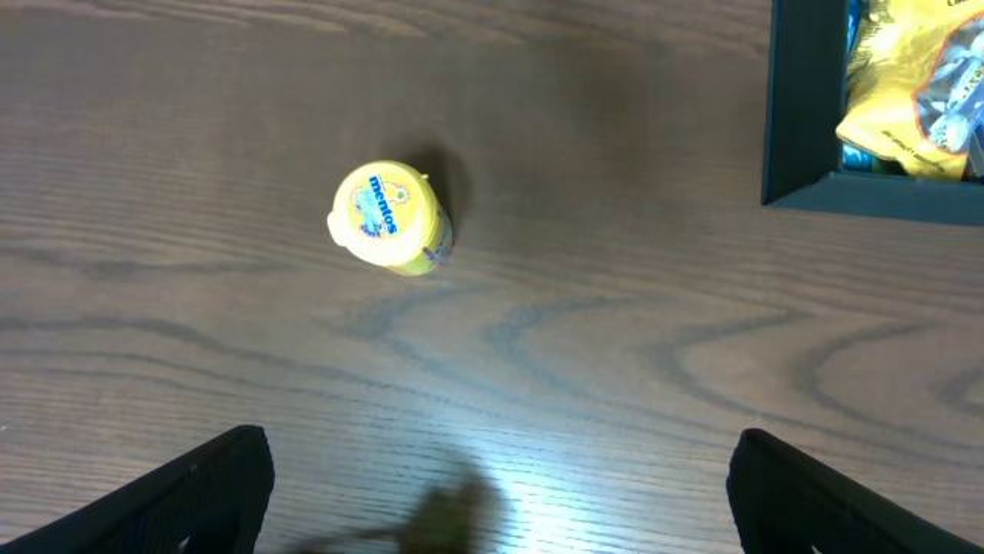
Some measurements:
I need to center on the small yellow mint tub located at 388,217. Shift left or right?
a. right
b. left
b.
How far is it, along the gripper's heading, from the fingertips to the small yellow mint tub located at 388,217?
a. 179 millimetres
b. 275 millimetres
a.
